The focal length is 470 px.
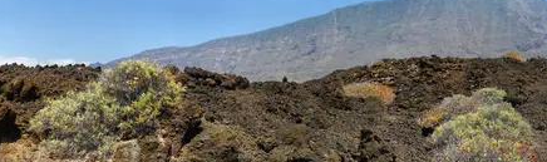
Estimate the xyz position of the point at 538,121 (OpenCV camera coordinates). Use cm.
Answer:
(813, 123, 1396)

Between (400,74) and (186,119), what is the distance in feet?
40.0

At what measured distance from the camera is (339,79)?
21.2 metres

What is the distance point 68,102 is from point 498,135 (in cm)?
1054

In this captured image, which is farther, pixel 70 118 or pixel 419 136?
pixel 419 136

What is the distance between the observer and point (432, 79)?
19.1m

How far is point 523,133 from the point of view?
12467 mm

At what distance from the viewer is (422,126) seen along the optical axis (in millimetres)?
13765

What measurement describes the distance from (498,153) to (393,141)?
3.00 meters

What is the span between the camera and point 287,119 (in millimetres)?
12808

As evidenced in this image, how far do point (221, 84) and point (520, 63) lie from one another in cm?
1620

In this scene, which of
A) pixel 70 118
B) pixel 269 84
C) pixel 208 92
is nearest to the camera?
pixel 70 118

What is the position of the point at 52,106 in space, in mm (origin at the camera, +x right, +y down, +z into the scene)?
(-4690, 536, 10074)

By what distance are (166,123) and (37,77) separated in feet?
16.1

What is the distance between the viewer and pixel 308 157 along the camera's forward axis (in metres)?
9.60

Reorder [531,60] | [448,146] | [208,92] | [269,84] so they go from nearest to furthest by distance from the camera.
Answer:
[448,146] → [208,92] → [269,84] → [531,60]

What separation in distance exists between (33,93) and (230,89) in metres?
5.58

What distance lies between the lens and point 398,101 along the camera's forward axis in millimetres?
16718

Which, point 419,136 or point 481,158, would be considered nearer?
point 481,158

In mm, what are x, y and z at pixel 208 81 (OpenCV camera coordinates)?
(-2029, 3, 14803)

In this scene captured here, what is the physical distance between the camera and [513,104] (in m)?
16.0

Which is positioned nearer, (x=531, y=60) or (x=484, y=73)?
(x=484, y=73)

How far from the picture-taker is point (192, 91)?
1350cm
